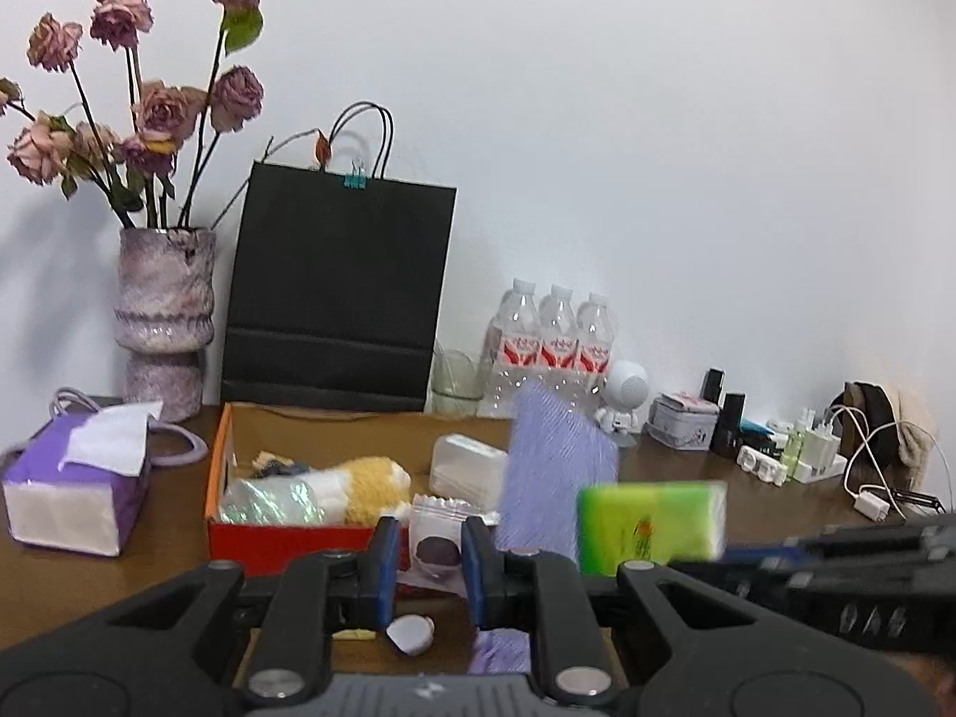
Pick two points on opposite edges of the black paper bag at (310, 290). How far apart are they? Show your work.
Actual span ≈ 24.5 cm
Endpoints: (233, 280), (438, 308)
Span in the image = √((438 - 233)² + (308 - 280)²) = 207 px
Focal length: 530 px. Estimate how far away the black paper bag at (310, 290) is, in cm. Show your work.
Distance from the camera = focal length × actual span / span in the image = 530 × 24.5 / 207 = 62.7 cm
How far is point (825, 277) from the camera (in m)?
0.888
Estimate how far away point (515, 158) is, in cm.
69.6
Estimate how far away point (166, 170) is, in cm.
45.8
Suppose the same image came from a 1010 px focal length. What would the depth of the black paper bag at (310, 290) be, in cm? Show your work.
Distance from the camera = focal length × actual span / span in the image = 1010 × 24.5 / 207 = 119.5 cm
